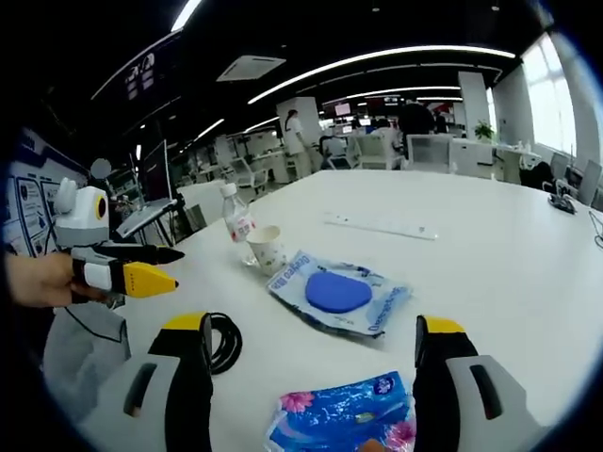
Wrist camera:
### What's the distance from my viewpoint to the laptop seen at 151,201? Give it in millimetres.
The depth is 726 millimetres.

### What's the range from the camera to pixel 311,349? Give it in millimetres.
Around 218 millimetres.

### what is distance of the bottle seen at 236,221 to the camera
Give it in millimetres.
Close to 370 millimetres.

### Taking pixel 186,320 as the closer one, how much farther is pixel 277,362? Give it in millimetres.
That's about 124 millimetres.

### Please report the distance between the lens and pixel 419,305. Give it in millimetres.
238 millimetres from the camera.

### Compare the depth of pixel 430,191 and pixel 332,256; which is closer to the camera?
Pixel 332,256 is nearer the lens.

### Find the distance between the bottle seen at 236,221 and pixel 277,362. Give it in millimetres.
Around 265 millimetres.

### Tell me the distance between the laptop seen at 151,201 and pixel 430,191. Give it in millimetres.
That's roughly 1192 millimetres.

